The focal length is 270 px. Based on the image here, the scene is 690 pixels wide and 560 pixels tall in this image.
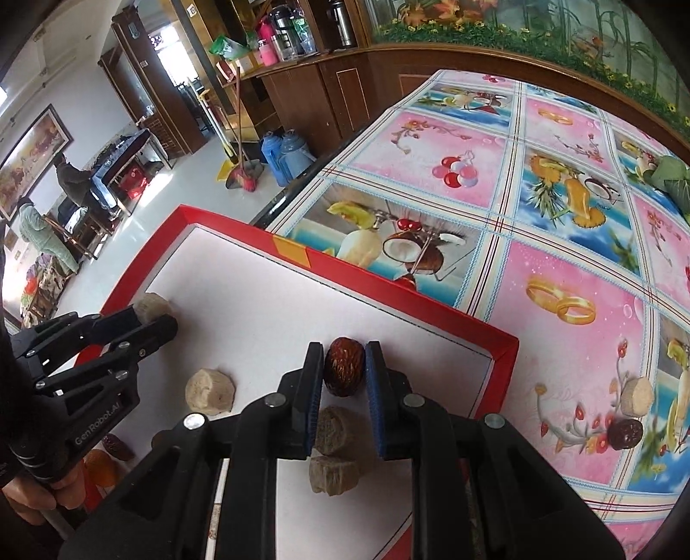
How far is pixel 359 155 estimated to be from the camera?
0.223 metres

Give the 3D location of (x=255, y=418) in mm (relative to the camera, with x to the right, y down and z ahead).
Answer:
(-25, 39, 68)

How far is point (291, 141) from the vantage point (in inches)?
50.07

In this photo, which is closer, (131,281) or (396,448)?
(396,448)

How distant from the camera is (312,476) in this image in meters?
0.089

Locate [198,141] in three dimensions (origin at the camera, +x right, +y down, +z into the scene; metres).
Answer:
(-1.887, -1.881, 2.756)

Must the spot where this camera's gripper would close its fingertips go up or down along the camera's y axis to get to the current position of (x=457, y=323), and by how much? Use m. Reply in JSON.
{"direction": "up", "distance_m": 0.020}

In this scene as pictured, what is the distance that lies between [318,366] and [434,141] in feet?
0.769

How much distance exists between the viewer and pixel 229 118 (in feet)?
5.214

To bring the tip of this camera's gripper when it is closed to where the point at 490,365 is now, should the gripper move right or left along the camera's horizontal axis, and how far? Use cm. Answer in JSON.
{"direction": "right", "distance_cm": 7.1}

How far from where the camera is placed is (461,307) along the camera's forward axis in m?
0.137

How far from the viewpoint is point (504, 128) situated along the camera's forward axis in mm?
222

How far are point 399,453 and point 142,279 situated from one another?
232 mm

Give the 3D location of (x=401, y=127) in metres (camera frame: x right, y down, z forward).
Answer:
(0.063, -0.166, 0.241)

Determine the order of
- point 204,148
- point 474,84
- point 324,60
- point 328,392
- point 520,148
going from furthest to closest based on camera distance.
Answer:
point 204,148
point 324,60
point 474,84
point 520,148
point 328,392

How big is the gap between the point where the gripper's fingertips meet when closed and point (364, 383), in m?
0.017

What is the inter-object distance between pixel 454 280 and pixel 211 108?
2244 millimetres

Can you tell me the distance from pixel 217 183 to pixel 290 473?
2.310 metres

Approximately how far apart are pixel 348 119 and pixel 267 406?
1.425 meters

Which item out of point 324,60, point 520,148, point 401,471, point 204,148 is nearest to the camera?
point 401,471

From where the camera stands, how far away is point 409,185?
0.196 metres

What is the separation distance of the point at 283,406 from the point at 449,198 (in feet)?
0.584

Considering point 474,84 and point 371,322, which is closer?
point 371,322

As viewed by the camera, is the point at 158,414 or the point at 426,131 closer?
the point at 158,414

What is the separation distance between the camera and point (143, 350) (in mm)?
122

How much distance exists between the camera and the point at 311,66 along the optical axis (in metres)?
0.918

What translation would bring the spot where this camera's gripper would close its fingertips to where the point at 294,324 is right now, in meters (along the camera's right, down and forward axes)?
(-0.028, -0.014, 0.015)
